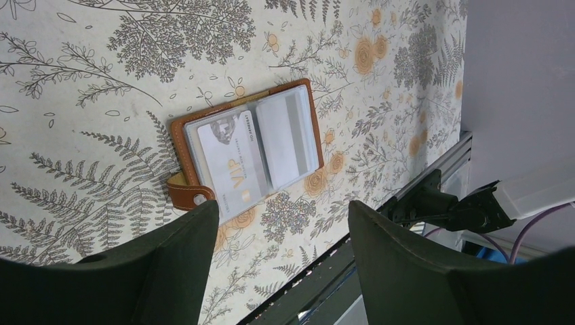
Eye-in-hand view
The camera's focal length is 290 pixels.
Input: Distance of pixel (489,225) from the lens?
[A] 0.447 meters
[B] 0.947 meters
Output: [A] 0.447 meters
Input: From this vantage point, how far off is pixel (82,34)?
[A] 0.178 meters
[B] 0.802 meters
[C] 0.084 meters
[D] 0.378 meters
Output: [A] 0.178 meters
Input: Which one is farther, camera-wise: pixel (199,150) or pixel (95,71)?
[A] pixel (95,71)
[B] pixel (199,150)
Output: [B] pixel (199,150)
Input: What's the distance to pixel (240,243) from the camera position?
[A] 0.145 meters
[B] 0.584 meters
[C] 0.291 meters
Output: [C] 0.291 meters
